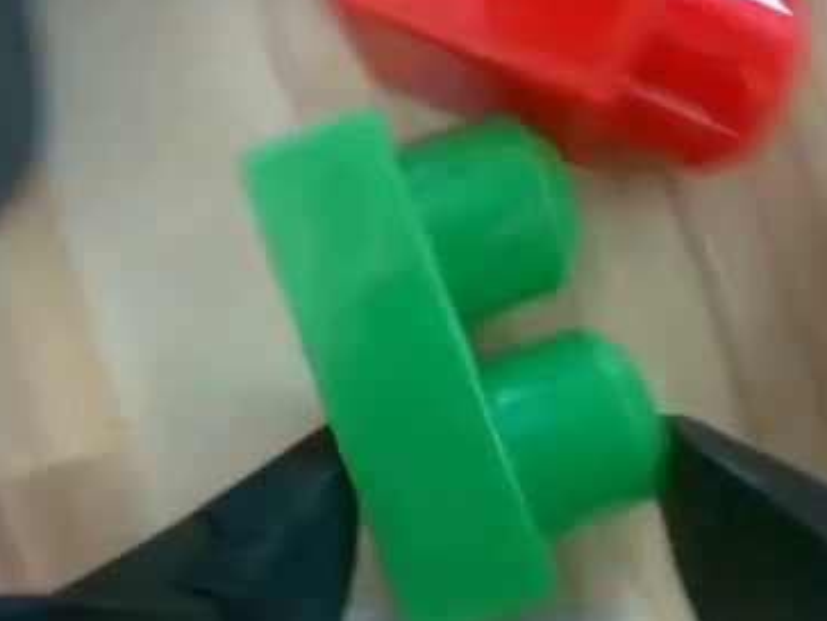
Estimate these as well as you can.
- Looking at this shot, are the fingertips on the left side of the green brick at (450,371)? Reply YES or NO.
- NO
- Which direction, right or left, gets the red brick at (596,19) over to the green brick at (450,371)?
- left
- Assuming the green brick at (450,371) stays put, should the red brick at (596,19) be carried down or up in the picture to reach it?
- down
